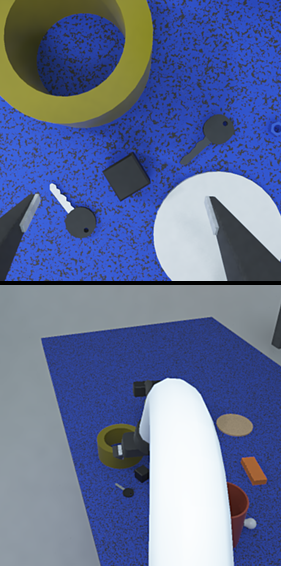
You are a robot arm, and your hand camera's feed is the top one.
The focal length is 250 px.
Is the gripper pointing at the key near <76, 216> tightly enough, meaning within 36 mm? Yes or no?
No.
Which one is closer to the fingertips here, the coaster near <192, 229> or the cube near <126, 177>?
Between the coaster near <192, 229> and the cube near <126, 177>, the end effector is closest to the cube.
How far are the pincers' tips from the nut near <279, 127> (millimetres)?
The gap from the gripper tips to the nut near <279, 127> is around 139 mm.
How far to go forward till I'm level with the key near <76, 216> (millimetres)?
The forward distance from the fingertips along the approach axis to the key near <76, 216> is 41 mm.
